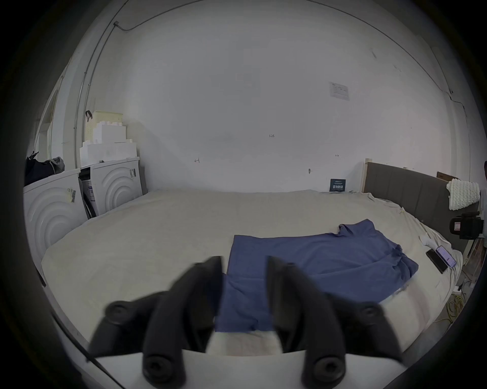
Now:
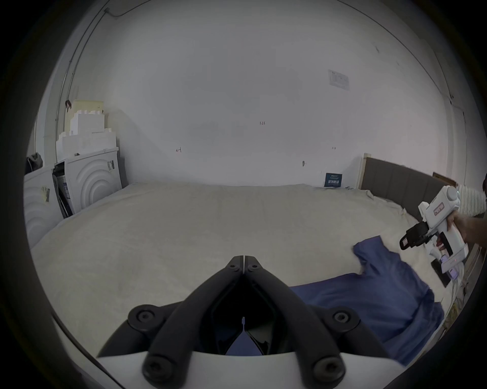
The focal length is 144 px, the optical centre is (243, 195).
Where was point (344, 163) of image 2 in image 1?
[347, 169]
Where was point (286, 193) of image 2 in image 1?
[294, 197]
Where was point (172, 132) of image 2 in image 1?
[191, 144]
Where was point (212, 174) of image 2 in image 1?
[228, 182]
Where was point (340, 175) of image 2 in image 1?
[344, 181]
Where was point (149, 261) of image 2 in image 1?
[184, 248]
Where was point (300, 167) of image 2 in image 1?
[306, 174]
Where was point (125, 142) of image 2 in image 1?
[144, 152]
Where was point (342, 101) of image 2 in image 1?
[342, 111]
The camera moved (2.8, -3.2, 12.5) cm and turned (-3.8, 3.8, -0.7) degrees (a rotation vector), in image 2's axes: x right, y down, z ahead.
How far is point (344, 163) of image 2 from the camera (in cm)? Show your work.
Same point in image 1: (347, 169)
Lens distortion: too large to triangulate
Depth by eye ~ 103.4 cm
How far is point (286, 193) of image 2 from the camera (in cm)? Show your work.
Same point in image 1: (294, 197)
Lens distortion: small
Without the rotation = (294, 197) rotated by (3.8, -3.8, 0.7) degrees = (284, 188)
Parallax in y = 188 - 193 = -5 px, too small to triangulate
Depth by eye ~ 88.0 cm
